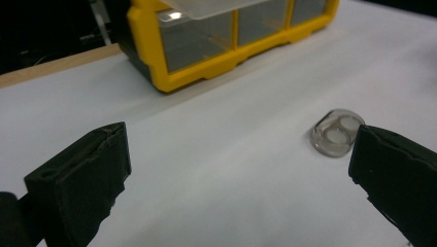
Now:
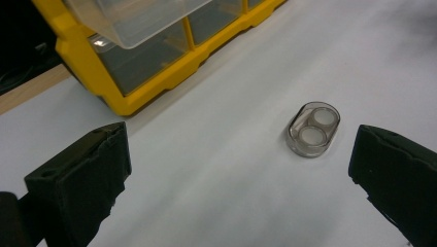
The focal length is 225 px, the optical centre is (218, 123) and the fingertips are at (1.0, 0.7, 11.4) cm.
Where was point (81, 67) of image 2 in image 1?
[143, 35]
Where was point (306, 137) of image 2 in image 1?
[330, 137]
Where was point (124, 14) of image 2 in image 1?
out of view
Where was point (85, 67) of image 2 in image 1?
[146, 36]
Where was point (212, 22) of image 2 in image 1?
[256, 30]
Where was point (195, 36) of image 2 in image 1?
[239, 38]
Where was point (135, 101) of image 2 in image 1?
[176, 80]
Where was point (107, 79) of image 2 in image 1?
[160, 53]
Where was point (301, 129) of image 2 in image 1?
[326, 129]
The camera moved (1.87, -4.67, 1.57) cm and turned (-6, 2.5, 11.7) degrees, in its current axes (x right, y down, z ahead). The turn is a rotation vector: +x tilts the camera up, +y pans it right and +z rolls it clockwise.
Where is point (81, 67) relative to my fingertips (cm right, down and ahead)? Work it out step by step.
Match in image 1: (143, 35)
Lens distortion: small
With the camera's turn undone = (143, 35) rotated by (6, -2.5, -11.7) degrees = (108, 24)
Disparity in y = 24 - 67 = -43 px
Pixels from centre = 24 - 123 = -99 px
Depth = (focal length * move down - pixels from centre * move ahead) / disparity = (225 * (-4.67) - (-99) * 1.57) / (-43) = (-1050.75 - (-155.43)) / (-43) = -895.32 / (-43) = 20.8 cm
Right of the camera ≈ -12.8 cm
Down from the camera ≈ -5.3 cm
From the fingertips = (right, down, depth) - fingertips = (-12.8, -5.3, 20.8) - (1.0, 0.7, 11.4) = (-13.8, -6.0, 9.4) cm
If I closed now, would that point be between the fingertips? no
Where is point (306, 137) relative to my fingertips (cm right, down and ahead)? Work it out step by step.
Match in image 1: (330, 137)
Lens distortion: small
With the camera's turn undone = (330, 137) rotated by (6, -2.5, -11.7) degrees = (317, 92)
Disparity in y = 92 - 137 = -45 px
Pixels from centre = 92 - 123 = -31 px
Depth = (focal length * move down - pixels from centre * move ahead) / disparity = (225 * (-4.67) - (-31) * 1.57) / (-45) = (-1050.75 - (-48.67)) / (-45) = -1002.08 / (-45) = 22.3 cm
Right of the camera = (x - centre x) * depth / focal length = (306 - 218) * 22.3 / 225 = 8.7 cm
Down from the camera = (y - centre y) * depth / focal length = (137 - 123) * 22.3 / 225 = 1.4 cm
From the fingertips = (right, down, depth) - fingertips = (8.7, 1.4, 22.3) - (1.0, 0.7, 11.4) = (7.7, 0.7, 10.9) cm
If I closed now, would that point be between the fingertips? no
